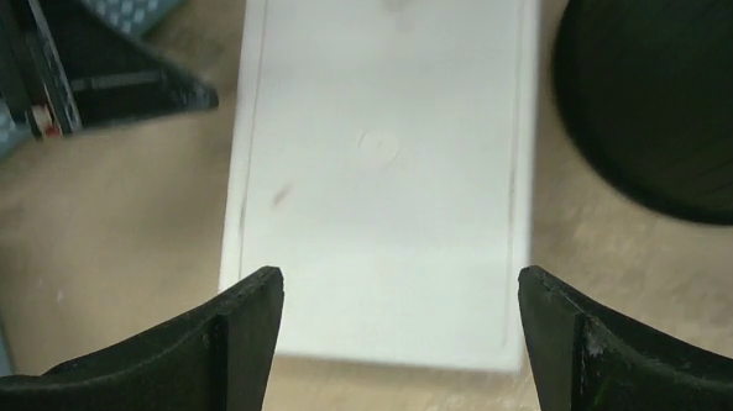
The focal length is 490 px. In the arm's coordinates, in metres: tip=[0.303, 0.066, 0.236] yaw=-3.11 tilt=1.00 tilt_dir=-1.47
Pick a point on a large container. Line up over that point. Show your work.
Large container: pixel (671, 69)
Spot straight below the gripper: (427, 274)
Error right in the picture ~ 0.130 m
Error up in the picture ~ 0.106 m
Picture right, in the arm's axes = (cos(yaw), sin(yaw)) = (cos(-3.11), sin(-3.11)) = (-1.000, -0.032)
Picture up, in the arm's axes = (-sin(yaw), cos(yaw)) = (0.032, -1.000)
Move = error right * picture right + error up * picture up = 0.130 * (-1.000, -0.032) + 0.106 * (0.032, -1.000) = (-0.127, -0.110) m
Goal = tip + move = (0.303, 0.066) + (-0.127, -0.110) = (0.176, -0.044) m
Length of the move = sqrt((-0.127)**2 + (-0.110)**2) = 0.168 m
Already lined up (within 0.02 m)? 0.168 >= 0.02, so no
